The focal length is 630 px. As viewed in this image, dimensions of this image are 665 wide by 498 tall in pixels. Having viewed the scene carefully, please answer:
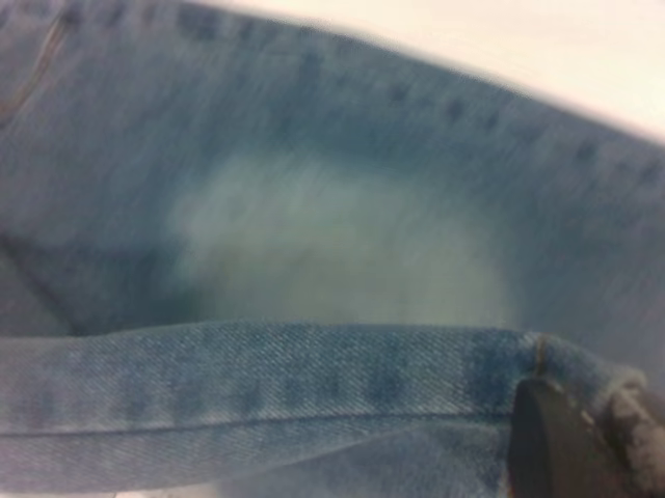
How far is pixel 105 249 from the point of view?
1.185ft

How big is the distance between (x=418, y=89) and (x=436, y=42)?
0.032 metres

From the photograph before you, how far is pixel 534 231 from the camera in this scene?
0.312 m

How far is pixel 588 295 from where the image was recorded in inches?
11.71

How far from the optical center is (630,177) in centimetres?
31.2

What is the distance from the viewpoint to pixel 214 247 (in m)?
0.348

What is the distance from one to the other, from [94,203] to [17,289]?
6.5 centimetres

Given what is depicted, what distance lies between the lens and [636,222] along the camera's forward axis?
304 millimetres

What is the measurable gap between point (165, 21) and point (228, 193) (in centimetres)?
13.3

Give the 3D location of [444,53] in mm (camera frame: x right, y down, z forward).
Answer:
(66, -113, 357)

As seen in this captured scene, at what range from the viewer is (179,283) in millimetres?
346

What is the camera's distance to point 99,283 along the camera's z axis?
355 mm

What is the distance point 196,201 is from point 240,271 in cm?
5.1

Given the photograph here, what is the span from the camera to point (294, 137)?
36.0 centimetres

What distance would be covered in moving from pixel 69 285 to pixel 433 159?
214 millimetres

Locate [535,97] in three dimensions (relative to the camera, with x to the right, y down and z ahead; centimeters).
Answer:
(11.0, -8.3, 33.6)

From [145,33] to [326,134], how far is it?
146 millimetres

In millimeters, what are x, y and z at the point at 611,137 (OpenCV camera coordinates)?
(143, -59, 319)
